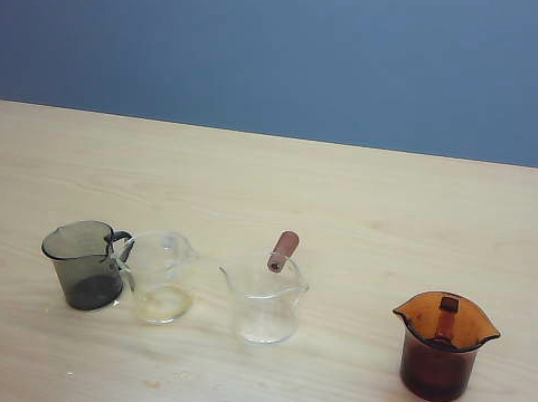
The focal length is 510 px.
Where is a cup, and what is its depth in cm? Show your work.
Location: (81, 248)
Opposite edges: (76, 222), (113, 299)
Span in pixels = sqrt((113 - 76)**2 + (299 - 222)**2) = 85 px
Real span ~ 8.0 cm
Distance = focal length * real span / span in pixels = 510 * 8.0 / 85 = 48.0 cm
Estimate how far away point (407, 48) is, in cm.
65.7
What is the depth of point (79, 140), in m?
0.764
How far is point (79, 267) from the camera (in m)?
0.431
